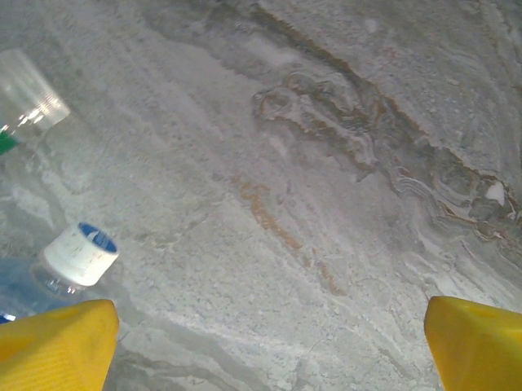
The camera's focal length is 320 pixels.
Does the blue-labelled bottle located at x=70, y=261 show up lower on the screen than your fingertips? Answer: No.
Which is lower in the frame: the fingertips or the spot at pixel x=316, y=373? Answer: The spot at pixel x=316, y=373 is lower in the frame.
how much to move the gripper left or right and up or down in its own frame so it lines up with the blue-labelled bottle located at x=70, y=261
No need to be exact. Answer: It's 10 centimeters to the left and 3 centimeters down.
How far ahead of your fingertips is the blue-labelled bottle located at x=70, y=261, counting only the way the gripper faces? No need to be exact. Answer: Around 6 centimeters forward.
